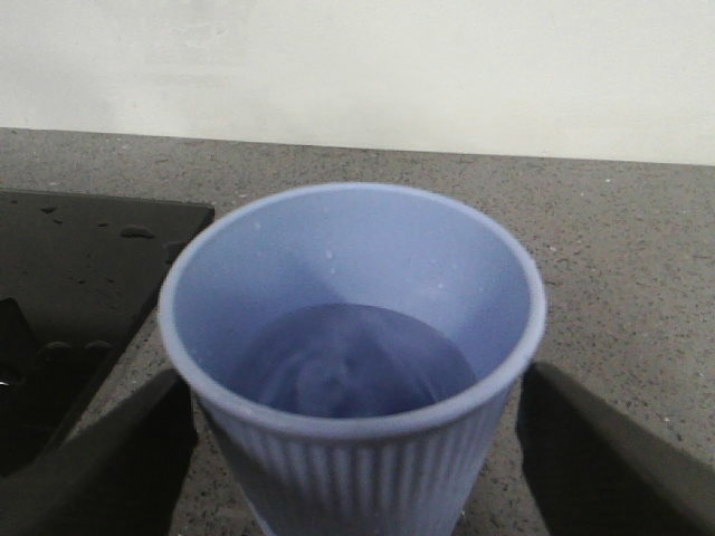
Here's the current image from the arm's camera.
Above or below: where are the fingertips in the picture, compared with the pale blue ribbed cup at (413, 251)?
below

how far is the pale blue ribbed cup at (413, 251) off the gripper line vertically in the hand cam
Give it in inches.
1.1 inches up

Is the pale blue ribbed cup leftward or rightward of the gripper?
right

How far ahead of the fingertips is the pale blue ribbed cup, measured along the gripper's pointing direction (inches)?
approximately 0.8 inches

